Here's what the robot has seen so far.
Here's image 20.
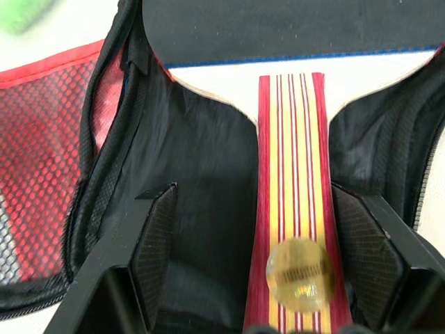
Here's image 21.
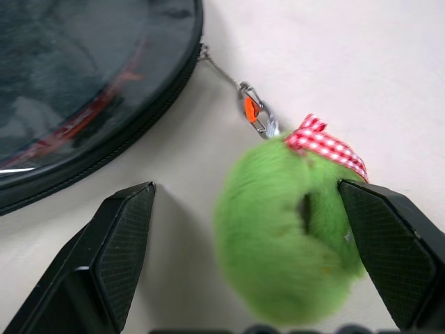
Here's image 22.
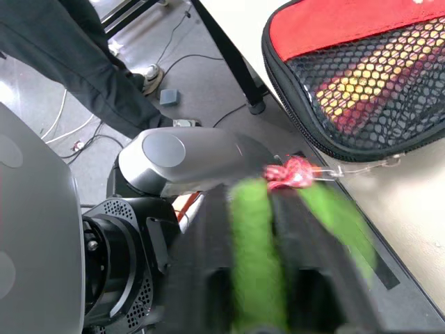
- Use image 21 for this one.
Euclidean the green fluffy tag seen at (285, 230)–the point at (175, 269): 0.040 meters
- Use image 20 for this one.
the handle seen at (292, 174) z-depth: 0.096 meters
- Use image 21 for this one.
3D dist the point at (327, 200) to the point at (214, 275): 0.047 meters
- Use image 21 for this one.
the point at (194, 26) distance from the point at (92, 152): 0.071 meters
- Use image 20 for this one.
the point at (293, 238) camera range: 0.086 meters
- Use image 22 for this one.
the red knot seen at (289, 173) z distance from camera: 0.097 meters
